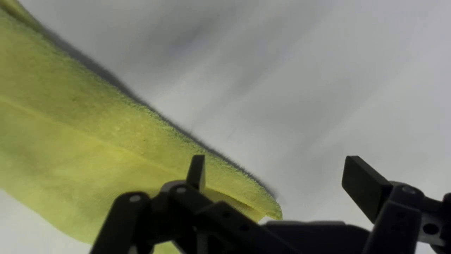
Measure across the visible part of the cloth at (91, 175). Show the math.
Real span ≈ 15.3 cm
Opposite edges: (54, 226), (144, 104)
Apparent span = sqrt((144 - 54)^2 + (226 - 104)^2) = 152 px
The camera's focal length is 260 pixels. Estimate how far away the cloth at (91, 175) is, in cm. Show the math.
Depth = focal length * real span / apparent span = 260 * 15.3 / 152 = 26.2 cm
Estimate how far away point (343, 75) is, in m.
0.28
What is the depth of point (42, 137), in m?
0.23
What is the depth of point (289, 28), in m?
0.25
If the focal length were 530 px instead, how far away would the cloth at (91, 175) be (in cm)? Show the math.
Depth = focal length * real span / apparent span = 530 * 15.3 / 152 = 53.3 cm
